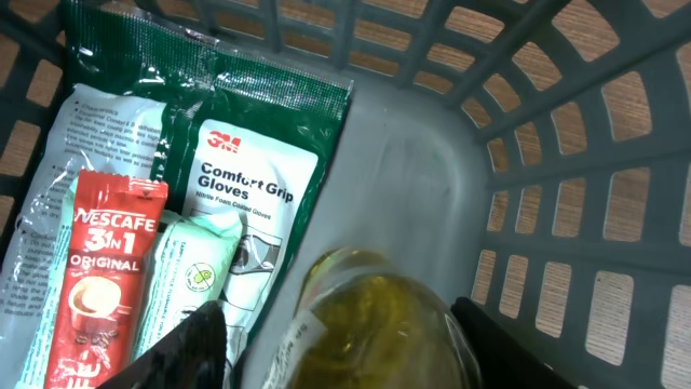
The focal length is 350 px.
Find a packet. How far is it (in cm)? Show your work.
Position in the image: (198, 241)
Endpoints: (151, 278), (220, 293)
Size in the image = sqrt((220 - 151)**2 + (293 - 278)**2) = 71 px
Actual size ~ 3.0 cm
Distance = focal length * actual size / size in the image = 350 * 3.0 / 71 = 14.8 cm
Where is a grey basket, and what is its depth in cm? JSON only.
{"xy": [526, 199], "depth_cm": 15.4}
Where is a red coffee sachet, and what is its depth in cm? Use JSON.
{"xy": [119, 200], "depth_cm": 14.9}
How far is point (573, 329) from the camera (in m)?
0.117
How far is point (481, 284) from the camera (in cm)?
17.3
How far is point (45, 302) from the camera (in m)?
0.149
